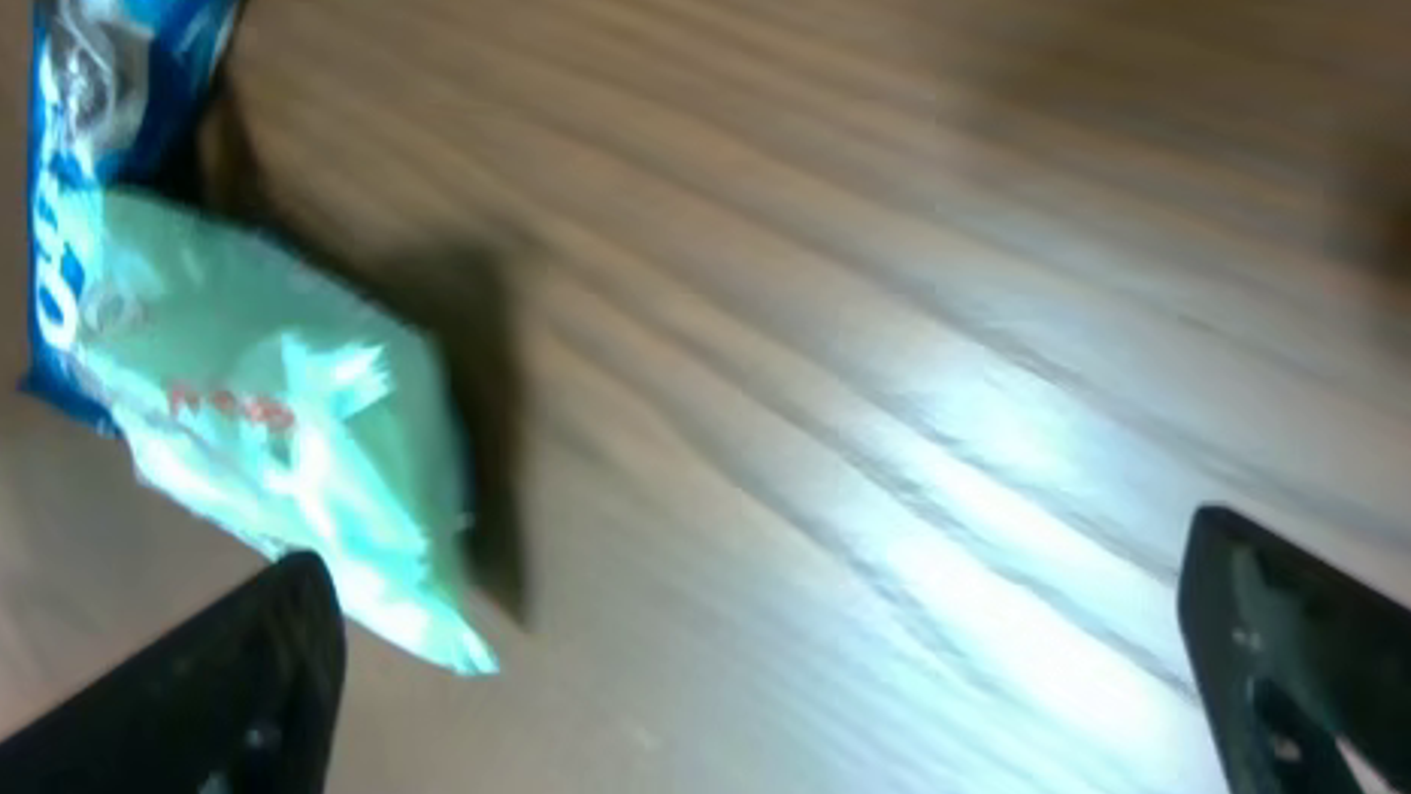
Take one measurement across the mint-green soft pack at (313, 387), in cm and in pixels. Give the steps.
True size ≈ 5.8 cm
Edge pixels: (223, 525), (368, 305)
Apparent size = √((368 − 223)² + (525 − 305)²) = 263 px
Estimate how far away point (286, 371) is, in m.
0.191
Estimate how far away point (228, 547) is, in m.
0.283
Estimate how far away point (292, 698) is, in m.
0.086
